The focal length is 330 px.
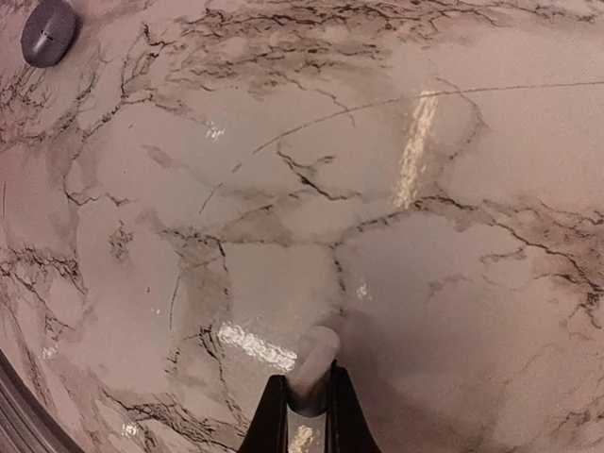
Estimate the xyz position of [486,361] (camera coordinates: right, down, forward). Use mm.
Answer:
(61, 44, 85)

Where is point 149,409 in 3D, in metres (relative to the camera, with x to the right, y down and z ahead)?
(-0.066, 0.084, 0.122)

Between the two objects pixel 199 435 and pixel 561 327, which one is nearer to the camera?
pixel 561 327

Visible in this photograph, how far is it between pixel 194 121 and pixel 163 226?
4.4cm

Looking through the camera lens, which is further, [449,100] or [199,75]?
[199,75]

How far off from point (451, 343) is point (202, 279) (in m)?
0.089

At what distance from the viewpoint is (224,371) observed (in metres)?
0.112

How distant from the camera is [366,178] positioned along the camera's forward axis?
100mm

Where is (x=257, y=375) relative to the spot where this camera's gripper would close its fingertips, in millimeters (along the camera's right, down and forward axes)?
(-14, 2, 14)

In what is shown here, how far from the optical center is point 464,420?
0.085 m

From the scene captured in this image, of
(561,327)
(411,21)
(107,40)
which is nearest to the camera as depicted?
(561,327)

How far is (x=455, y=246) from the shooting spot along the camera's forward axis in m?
0.091

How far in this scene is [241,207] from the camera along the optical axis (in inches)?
4.44

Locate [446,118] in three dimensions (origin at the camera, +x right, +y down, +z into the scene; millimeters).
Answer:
(49, -34, 93)

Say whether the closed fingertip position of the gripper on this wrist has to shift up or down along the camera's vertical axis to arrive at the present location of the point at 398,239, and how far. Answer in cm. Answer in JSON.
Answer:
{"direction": "up", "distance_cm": 4.7}

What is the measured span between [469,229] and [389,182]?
0.096 feet

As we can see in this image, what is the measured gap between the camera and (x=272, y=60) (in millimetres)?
113

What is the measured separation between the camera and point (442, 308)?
0.091 metres

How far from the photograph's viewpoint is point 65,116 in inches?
6.02

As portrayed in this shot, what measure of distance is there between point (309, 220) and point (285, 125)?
3.4cm

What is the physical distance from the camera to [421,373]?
91 mm

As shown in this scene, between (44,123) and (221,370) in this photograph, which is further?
(44,123)

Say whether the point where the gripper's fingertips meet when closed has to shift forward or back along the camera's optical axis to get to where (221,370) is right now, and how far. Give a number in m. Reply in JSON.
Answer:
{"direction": "forward", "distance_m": 0.018}

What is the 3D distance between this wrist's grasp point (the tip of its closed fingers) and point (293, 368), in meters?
0.010

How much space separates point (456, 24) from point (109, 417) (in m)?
0.236

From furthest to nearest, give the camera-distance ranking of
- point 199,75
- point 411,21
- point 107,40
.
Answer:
1. point 107,40
2. point 199,75
3. point 411,21

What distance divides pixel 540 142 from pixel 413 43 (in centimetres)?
5.5
